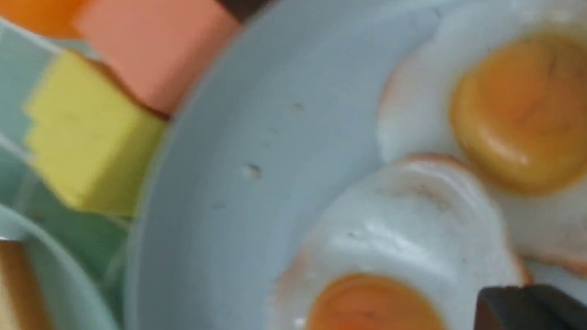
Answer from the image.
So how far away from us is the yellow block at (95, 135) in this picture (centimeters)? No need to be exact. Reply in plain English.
The range from the camera to the yellow block at (95, 135) is 19 centimeters.

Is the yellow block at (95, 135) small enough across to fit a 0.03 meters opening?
Nope

